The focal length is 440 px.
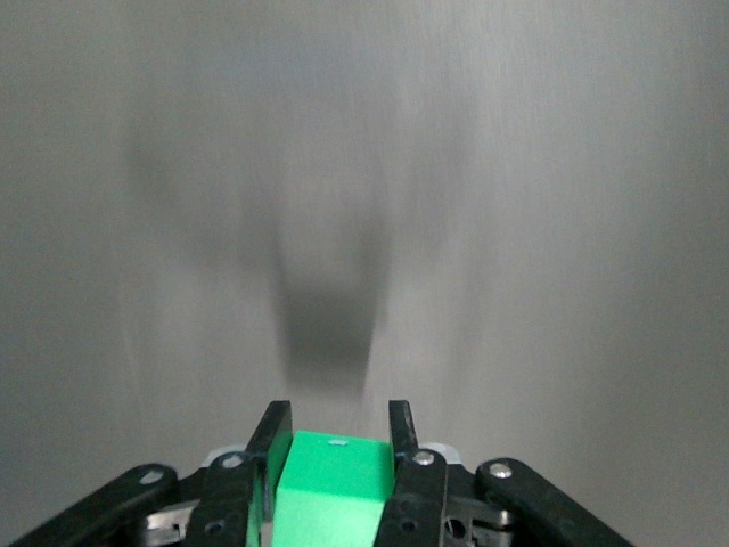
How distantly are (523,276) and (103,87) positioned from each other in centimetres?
19.1

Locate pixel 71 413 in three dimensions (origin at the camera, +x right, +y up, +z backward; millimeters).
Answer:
(-138, -63, -204)

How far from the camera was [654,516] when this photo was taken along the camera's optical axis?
0.714 ft

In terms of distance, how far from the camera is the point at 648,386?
204 millimetres

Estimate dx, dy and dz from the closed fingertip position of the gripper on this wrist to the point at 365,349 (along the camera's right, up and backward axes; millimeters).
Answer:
(9, 30, -35)

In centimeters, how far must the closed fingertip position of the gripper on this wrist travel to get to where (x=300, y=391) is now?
4.6

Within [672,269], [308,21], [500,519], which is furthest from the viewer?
[672,269]

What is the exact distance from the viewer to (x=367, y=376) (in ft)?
0.663

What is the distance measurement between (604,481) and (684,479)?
39 millimetres

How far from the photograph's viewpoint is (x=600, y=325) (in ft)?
0.649

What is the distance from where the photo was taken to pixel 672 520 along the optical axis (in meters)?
0.218

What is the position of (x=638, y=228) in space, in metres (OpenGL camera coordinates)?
(0.117, 0.022, -0.189)

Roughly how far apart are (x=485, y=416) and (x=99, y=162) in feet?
0.665

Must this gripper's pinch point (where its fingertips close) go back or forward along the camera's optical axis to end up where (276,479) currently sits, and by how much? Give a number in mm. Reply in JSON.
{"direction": "back", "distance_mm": 32}

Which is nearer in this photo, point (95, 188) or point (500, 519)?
point (500, 519)

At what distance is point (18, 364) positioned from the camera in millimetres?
199

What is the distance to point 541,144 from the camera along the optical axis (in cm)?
18.2

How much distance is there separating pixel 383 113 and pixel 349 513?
0.474 feet

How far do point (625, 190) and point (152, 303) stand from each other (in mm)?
211

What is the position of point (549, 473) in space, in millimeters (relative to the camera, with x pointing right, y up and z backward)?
(88, -95, -213)

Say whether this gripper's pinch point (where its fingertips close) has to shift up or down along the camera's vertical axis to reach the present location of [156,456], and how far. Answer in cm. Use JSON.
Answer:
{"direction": "down", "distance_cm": 2.3}

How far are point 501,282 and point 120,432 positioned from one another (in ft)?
0.623

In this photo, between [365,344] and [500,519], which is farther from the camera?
[365,344]

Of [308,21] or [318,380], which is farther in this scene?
[318,380]

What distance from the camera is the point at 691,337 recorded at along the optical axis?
0.199m

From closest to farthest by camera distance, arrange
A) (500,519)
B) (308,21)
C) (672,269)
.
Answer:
(500,519)
(308,21)
(672,269)

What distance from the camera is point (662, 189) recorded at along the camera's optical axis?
0.610 feet
